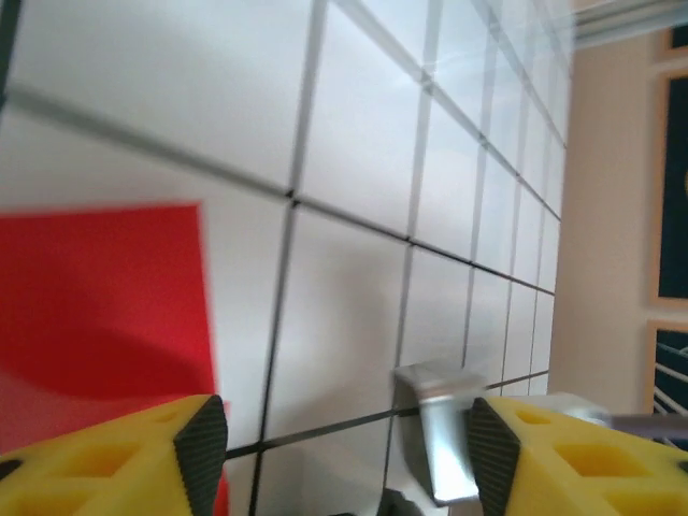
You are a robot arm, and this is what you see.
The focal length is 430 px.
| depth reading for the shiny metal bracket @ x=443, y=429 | 14 centimeters |
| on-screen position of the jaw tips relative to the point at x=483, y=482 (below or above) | Above |
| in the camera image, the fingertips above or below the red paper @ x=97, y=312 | Below |
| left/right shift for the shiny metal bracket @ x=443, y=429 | Right: 3 centimeters |
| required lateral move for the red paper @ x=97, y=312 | Left |
